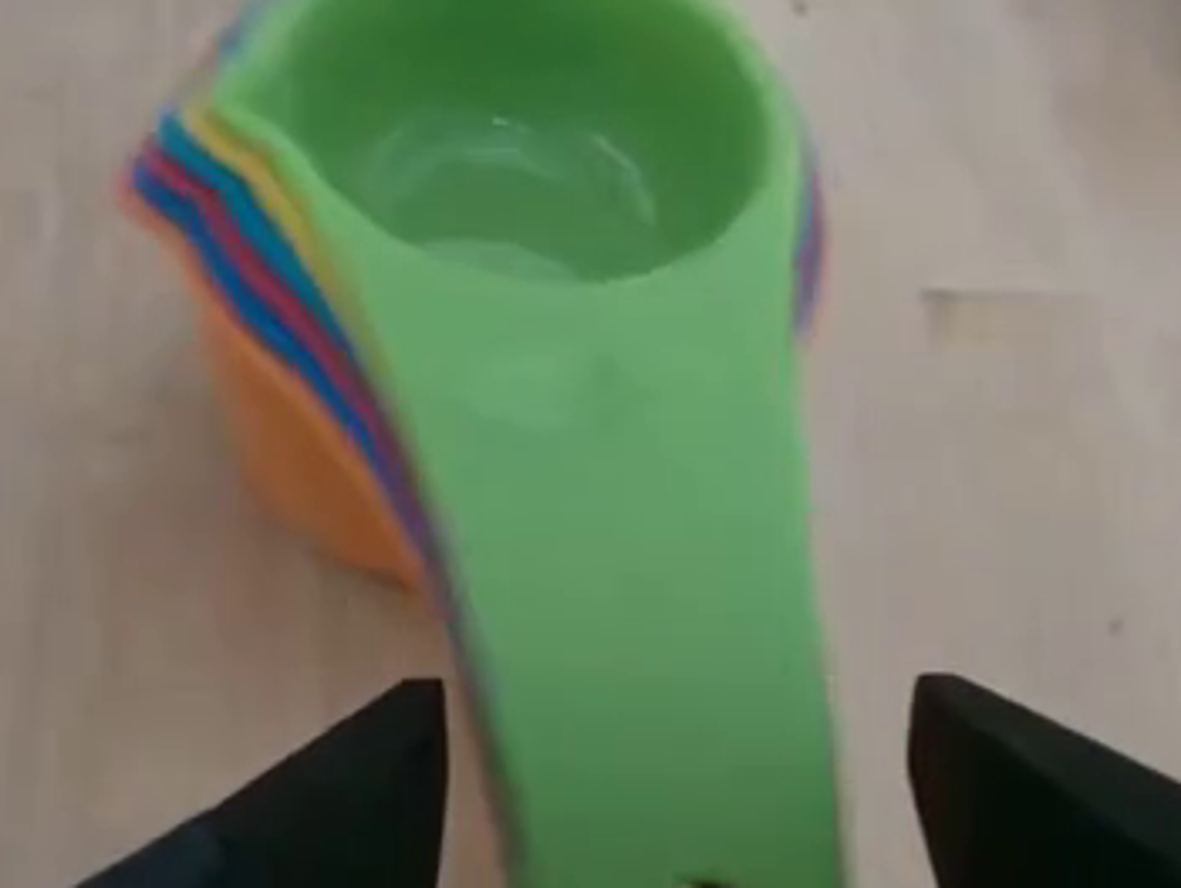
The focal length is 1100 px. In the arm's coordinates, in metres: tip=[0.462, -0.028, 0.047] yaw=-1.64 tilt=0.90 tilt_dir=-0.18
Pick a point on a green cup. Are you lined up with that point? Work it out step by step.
Green cup: pixel (501, 106)
Spot straight below the gripper: (673, 720)
Error right in the picture: about -0.021 m
Error up in the picture: about 0.077 m
Picture right, in the arm's axes = (cos(yaw), sin(yaw)) = (cos(-1.64), sin(-1.64)) = (-0.069, -0.998)
Picture up, in the arm's axes = (-sin(yaw), cos(yaw)) = (0.998, -0.069)
Move = error right * picture right + error up * picture up = -0.021 * (-0.069, -0.998) + 0.077 * (0.998, -0.069) = (0.078, 0.016) m
New position = tip + move = (0.462, -0.028) + (0.078, 0.016) = (0.540, -0.012) m
Distance to move = sqrt(0.078^2 + 0.016^2) = 0.080 m
Lined up (within 0.02 m)? 0.080 >= 0.02, so no
